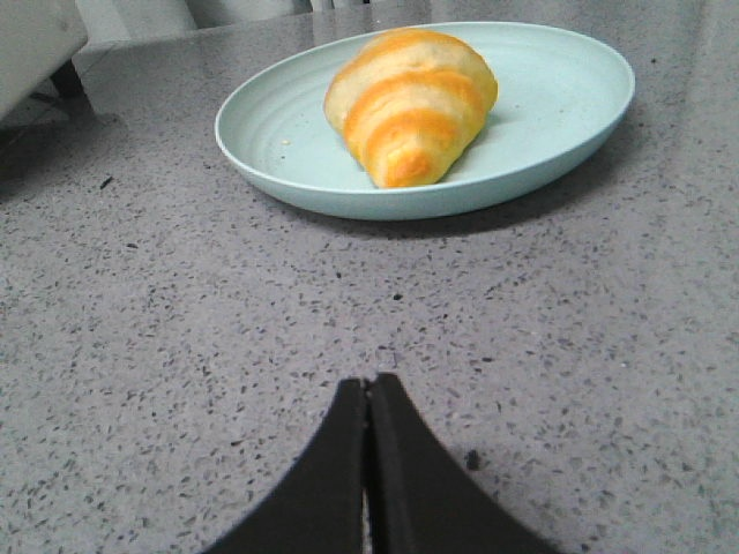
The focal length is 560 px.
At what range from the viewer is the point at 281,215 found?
25.6 cm

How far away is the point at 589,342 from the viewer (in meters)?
0.173

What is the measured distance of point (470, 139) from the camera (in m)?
0.263

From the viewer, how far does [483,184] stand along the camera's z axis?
205mm

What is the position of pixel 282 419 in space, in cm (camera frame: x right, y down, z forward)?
(-2.7, 4.5, 16.6)

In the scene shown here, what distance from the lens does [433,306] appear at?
0.640 ft

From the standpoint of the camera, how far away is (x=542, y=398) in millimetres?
159

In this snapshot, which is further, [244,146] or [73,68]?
[73,68]

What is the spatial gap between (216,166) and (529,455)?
226 mm

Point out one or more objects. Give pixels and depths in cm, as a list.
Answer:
- pale green plate [554, 127]: 27.8 cm

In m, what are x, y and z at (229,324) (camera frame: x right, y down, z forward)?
(-0.052, 0.021, 0.202)

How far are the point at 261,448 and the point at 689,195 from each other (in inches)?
7.36

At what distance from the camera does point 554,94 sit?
0.995 feet

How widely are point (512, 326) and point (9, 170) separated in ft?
1.031

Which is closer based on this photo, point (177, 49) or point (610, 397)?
point (610, 397)

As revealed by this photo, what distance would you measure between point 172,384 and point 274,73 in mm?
214

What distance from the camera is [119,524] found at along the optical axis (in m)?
0.147

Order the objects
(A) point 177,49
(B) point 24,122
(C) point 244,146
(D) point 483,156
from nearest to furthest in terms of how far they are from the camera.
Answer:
(D) point 483,156, (C) point 244,146, (B) point 24,122, (A) point 177,49
